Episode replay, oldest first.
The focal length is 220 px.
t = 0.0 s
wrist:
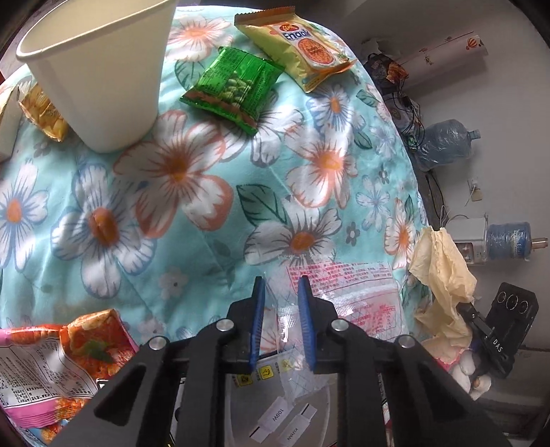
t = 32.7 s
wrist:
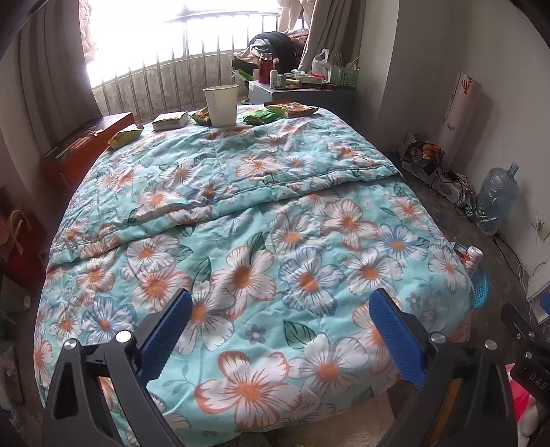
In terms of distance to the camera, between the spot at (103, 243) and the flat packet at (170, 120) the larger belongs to the flat packet at (170, 120).
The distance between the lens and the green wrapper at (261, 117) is 421 millimeters.
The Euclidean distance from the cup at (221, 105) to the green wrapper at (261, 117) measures 88 millimeters.
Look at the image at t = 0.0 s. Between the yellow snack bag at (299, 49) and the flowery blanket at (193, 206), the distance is 158 millimeters.
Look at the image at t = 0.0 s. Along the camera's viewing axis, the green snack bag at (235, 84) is 117 millimeters out.
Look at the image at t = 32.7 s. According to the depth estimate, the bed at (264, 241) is 236 millimeters from the camera.
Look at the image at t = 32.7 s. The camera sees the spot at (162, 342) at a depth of 71 millimeters.
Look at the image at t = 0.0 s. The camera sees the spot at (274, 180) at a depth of 134 millimeters.
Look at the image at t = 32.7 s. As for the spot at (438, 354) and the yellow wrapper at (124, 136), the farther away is the yellow wrapper at (124, 136).
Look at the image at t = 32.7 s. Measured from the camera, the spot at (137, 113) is 1630 millimeters away.
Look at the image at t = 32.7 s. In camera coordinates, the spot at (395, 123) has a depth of 1102 millimeters.
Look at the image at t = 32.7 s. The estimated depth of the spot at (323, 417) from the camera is 129 millimeters.
